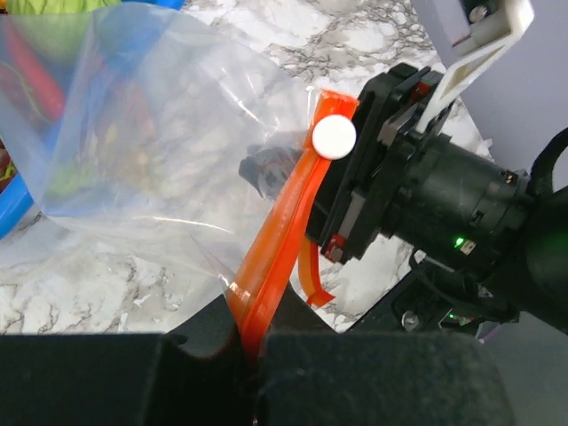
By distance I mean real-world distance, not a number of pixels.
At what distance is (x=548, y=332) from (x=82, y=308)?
740 millimetres

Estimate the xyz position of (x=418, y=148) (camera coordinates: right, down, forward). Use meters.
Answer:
(0.057, -0.027, 0.163)

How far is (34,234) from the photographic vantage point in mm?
358

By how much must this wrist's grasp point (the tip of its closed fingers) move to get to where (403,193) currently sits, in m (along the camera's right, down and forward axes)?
(0.064, -0.030, 0.031)

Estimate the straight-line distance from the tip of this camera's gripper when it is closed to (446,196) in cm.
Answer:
9.2

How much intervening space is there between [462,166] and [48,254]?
36.2cm

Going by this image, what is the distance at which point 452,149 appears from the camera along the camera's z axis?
0.185 metres

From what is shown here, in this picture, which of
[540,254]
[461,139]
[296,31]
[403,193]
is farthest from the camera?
[461,139]

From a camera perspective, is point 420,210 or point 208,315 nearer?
point 208,315

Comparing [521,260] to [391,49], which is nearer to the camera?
[521,260]

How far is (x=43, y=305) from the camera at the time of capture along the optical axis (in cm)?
35.2

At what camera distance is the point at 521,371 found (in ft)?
2.053

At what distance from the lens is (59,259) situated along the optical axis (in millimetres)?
364

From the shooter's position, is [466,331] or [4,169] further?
[466,331]

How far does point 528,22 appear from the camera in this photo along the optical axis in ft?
0.464

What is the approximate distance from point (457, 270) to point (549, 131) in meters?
0.591

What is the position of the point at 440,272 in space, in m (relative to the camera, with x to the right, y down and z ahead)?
(0.224, 0.085, 0.550)

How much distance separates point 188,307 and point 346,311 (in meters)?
0.205

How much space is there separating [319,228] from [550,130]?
60.1 centimetres

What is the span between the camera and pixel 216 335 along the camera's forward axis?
75 mm

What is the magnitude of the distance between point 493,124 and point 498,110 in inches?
1.07

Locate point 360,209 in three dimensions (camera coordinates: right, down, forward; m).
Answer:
(0.038, -0.001, 0.193)

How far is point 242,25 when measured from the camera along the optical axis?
502 mm

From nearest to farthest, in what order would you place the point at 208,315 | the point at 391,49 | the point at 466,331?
the point at 208,315 < the point at 466,331 < the point at 391,49

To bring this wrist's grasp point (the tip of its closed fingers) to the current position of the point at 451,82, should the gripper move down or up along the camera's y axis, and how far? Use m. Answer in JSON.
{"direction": "up", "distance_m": 0.075}

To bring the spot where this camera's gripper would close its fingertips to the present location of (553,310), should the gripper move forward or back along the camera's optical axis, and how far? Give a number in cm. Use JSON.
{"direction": "forward", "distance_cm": 2.0}

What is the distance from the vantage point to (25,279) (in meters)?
0.349
